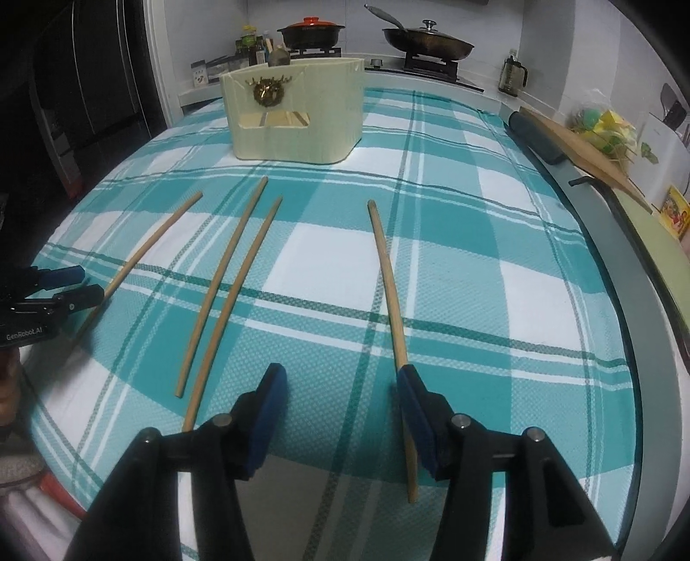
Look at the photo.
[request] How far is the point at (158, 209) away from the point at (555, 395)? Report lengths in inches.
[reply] 16.4 in
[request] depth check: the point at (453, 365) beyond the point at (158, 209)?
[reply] nope
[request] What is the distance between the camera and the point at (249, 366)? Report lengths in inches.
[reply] 5.8 in
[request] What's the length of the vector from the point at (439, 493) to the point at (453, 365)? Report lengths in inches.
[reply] 3.0 in
